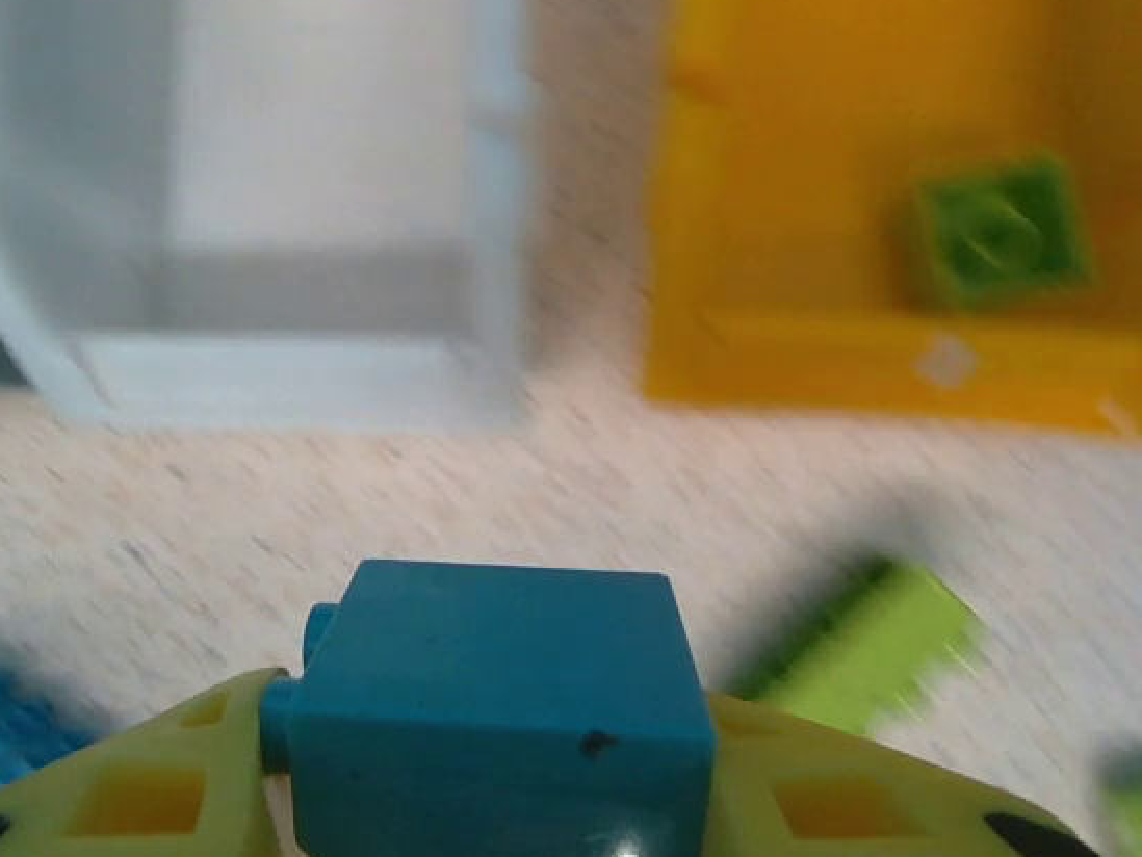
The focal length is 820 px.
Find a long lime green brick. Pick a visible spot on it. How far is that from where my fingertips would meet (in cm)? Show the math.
Where the fingertips would meet: at (491, 728), depth: about 9.3 cm
Long lime green brick: at (847, 668), depth: about 18.2 cm
Forward = object depth - fingertip depth = 18.2 - 9.3 = 8.9 cm
Right of the fingertips: about 8.1 cm
Down from the fingertips: about 2.0 cm
Total distance = sqrt(forward^2 + right^2 + down^2) = sqrt(8.9^2 + 8.1^2 + 2.0^2) = 12.2 cm
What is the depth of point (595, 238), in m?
0.223
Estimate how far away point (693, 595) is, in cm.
21.6
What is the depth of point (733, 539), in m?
0.216
